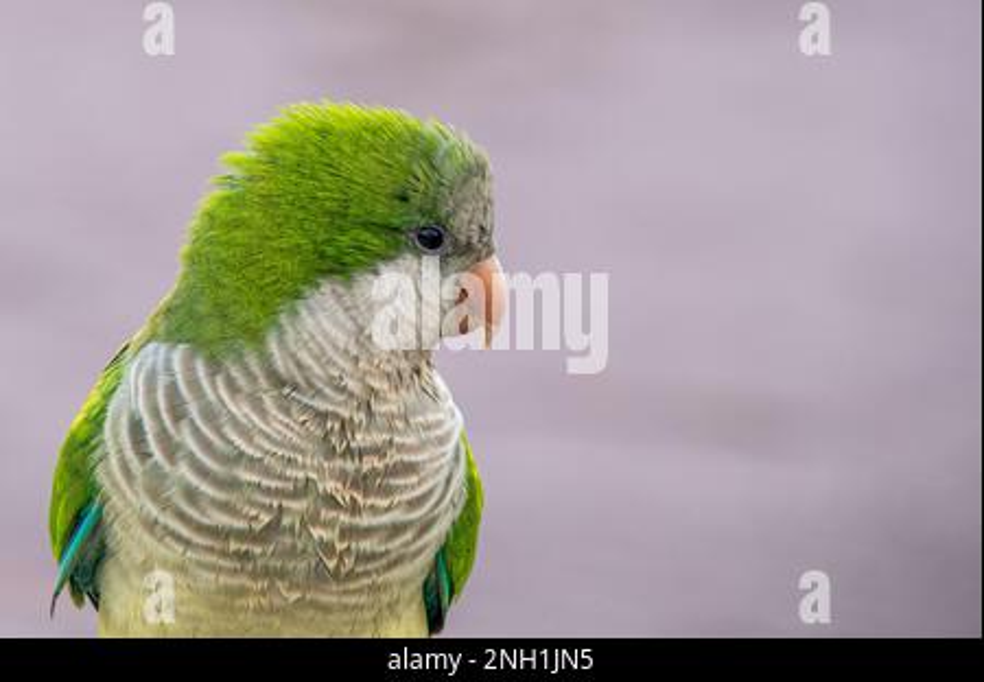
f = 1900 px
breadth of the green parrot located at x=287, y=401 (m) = 0.073
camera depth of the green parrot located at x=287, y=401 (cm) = 36.4
